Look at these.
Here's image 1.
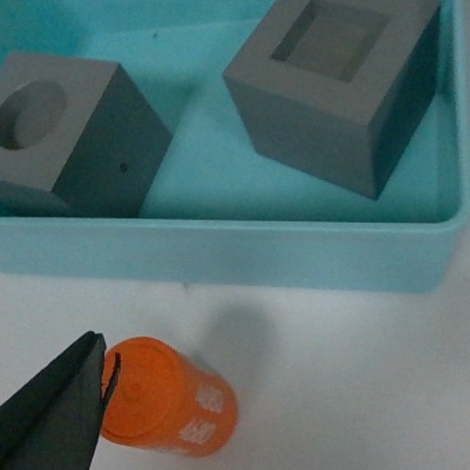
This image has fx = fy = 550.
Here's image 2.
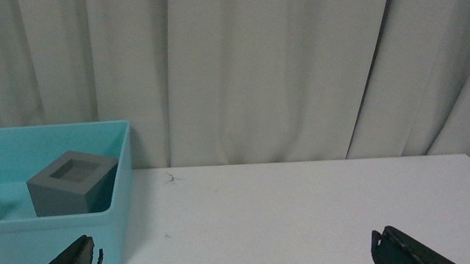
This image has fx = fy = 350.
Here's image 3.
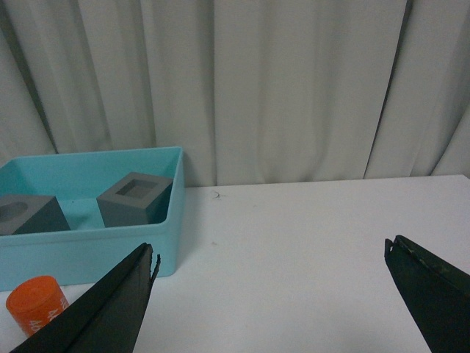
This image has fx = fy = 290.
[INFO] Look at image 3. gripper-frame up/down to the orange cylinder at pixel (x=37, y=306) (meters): down: 0.18
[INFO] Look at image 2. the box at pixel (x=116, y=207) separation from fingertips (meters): 0.30
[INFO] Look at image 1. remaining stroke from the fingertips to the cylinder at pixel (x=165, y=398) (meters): 0.08
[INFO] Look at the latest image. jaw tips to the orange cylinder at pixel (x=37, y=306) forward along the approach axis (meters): 0.11
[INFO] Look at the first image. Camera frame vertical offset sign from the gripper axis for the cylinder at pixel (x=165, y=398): down
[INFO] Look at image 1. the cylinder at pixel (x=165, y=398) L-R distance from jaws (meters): left: 0.05
